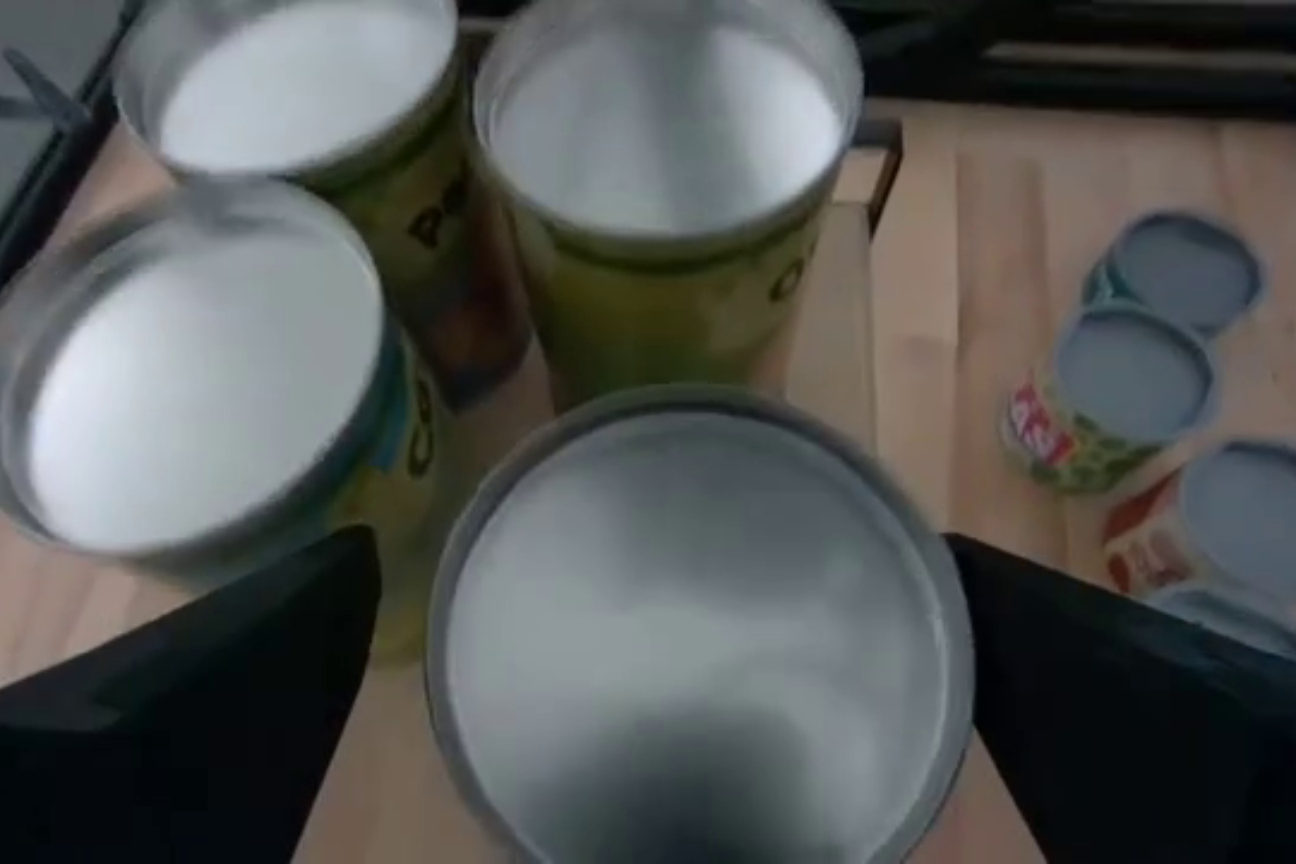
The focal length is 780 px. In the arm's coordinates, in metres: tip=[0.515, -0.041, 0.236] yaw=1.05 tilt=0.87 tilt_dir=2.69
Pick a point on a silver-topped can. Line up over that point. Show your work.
Silver-topped can: at (694, 630)
Going straight down, the gripper lands at: (669, 574)
Gap right in the image ≈ 0.002 m
Gap up in the image ≈ -0.012 m
Image right, in the arm's axes = (cos(yaw), sin(yaw)) = (cos(1.05), sin(1.05)) = (0.498, 0.867)
Image up, in the arm's axes = (-sin(yaw), cos(yaw)) = (-0.867, 0.498)
Move = gap right × image right + gap up × image up = 0.002 × (0.498, 0.867) + (-0.012) × (-0.867, 0.498) = (0.011, -0.004) m
Target = tip + move = (0.515, -0.041) + (0.011, -0.004) = (0.526, -0.045) m
Distance to move = √(0.011² + (-0.004)²) = 0.012 m
Lined up before moving (within 0.02 m)? 0.012 < 0.02, so yes
